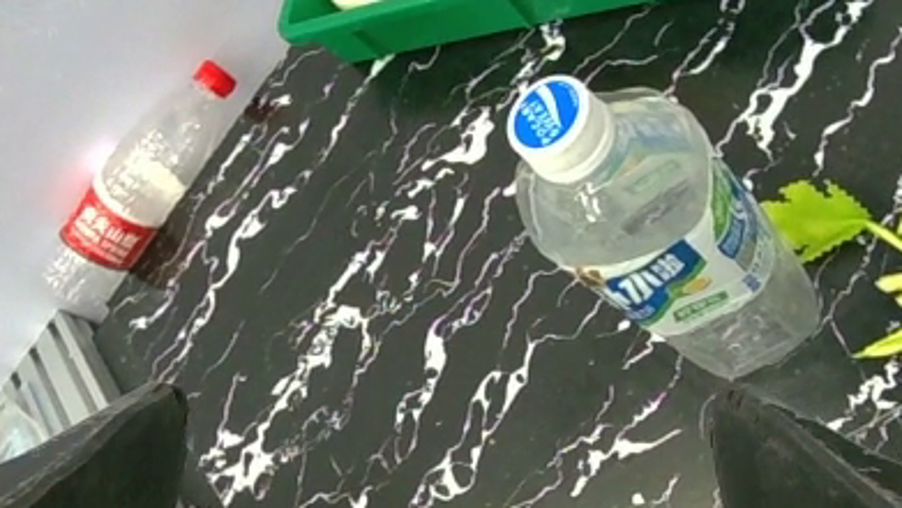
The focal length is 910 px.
### Ranking the objects by how close they appear to the image's bottom edge, closest first, does the red cap at pixel (211, 75) rank above the bottle at pixel (630, 202)?
no

### Suppose the image is mirrored top-to-bottom; is the red cap at pixel (211, 75) then positioned lower in it than the bottle at pixel (630, 202)?
yes

### Would pushing the red cap at pixel (211, 75) away from the bottle at pixel (630, 202) send it rightward in this image?
no

### Would a rightward swipe starting at the bottle at pixel (630, 202), as seen by the camera, head toward the red cap at pixel (211, 75)?
no

